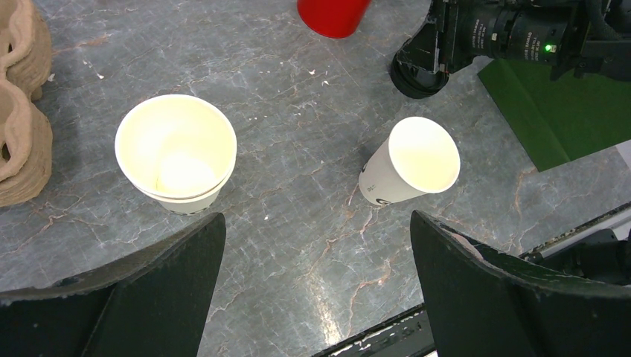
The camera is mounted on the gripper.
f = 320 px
For the fingers to line up with the white paper cup @ <411, 169>, the hand should shift 10.0 cm right.
Projected onto the approach axis, the distance from the fingertips to the white paper cup @ <411, 169> comes to 14.6 cm.
